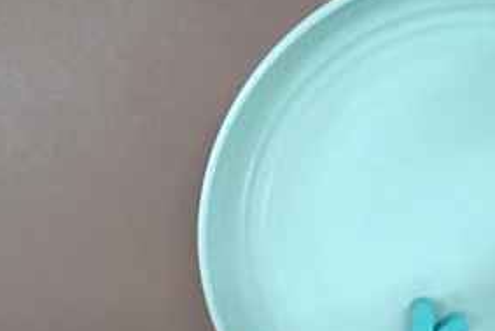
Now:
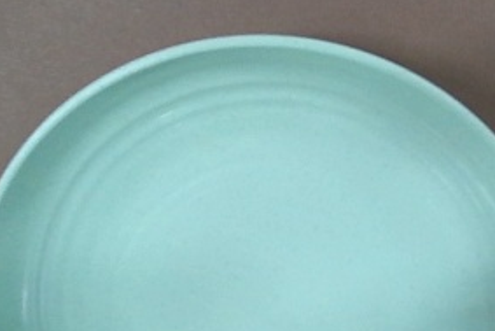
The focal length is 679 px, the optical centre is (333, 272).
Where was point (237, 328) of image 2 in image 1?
[427, 245]
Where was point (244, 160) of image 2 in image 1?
[432, 83]
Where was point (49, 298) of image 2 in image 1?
[257, 229]
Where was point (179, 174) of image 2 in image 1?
[372, 102]
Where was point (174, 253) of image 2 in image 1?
[368, 178]
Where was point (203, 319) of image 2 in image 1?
[396, 240]
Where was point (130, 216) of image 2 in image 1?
[328, 146]
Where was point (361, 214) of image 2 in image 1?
out of view
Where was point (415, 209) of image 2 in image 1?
out of view
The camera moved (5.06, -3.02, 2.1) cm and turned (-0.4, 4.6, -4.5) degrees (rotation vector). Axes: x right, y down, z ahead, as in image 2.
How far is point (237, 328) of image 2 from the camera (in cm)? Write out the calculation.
Match in image 1: (427, 245)
Lens distortion: small
Corrected for the turn = (427, 245) rotated by (0.4, -4.6, 4.5) degrees = (374, 246)
Parallax in x = 374 − 237 = 137 px
Pixels from centre = 374 − 333 = 41 px
Depth = (focal length × move right − pixels from centre × move ahead) ÷ parallax = (679 × 5.06 − 41 × 2.1) ÷ 137 = (3435.74 − 86.1) ÷ 137 = 3349.64 ÷ 137 = 24.4 cm
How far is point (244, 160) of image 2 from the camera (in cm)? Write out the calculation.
Match in image 1: (432, 83)
Lens distortion: small
Corrected for the turn = (432, 83) rotated by (0.4, -4.6, 4.5) degrees = (392, 86)
Parallax in x = 392 − 244 = 148 px
Pixels from centre = 392 − 333 = 59 px
Depth = (focal length × move right − pixels from centre × move ahead) ÷ parallax = (679 × 5.06 − 59 × 2.1) ÷ 148 = (3435.74 − 123.9) ÷ 148 = 3311.84 ÷ 148 = 22.4 cm
